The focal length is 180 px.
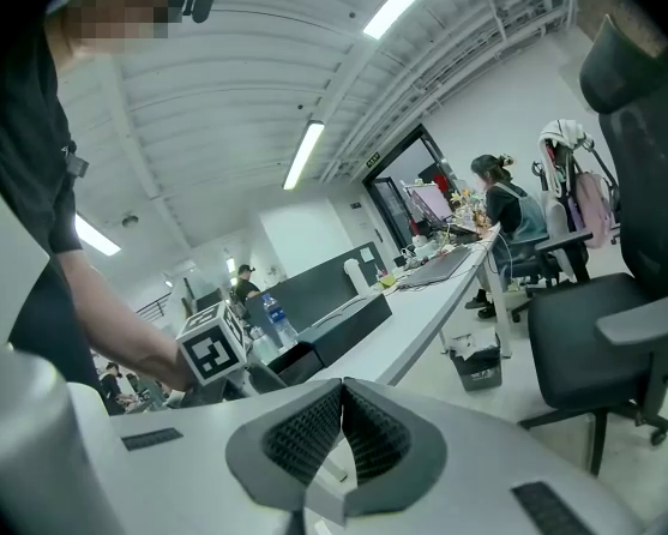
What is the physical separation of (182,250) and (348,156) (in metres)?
3.671

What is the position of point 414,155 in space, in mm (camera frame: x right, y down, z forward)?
(1581, -2309, 3216)

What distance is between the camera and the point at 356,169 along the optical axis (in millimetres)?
3651

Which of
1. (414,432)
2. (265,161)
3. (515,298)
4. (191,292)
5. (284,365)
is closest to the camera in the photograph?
(414,432)

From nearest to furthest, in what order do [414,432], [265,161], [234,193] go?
[414,432] < [265,161] < [234,193]

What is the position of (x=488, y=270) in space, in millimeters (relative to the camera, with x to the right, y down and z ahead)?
(813, -1, 774)

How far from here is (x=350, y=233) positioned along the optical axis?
357.8 centimetres

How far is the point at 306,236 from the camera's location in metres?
3.098

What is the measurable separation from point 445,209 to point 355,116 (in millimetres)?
2038

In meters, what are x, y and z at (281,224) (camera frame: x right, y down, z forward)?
(-0.875, -0.711, 2.963)

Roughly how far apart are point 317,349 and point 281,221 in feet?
9.546

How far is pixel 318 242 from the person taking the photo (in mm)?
3175

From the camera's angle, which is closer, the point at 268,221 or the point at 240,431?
the point at 240,431

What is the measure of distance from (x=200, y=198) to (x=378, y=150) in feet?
10.458

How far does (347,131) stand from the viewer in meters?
2.583

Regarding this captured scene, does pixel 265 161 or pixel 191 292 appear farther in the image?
pixel 191 292

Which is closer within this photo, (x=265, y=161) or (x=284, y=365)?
(x=284, y=365)

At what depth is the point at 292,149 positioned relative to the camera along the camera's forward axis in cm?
249.2

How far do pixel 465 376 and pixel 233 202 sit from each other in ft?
12.022

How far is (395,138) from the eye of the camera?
3.095 metres

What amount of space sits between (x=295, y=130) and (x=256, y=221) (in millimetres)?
1548

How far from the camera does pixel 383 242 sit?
12.869 ft

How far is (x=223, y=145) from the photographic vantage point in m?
1.806
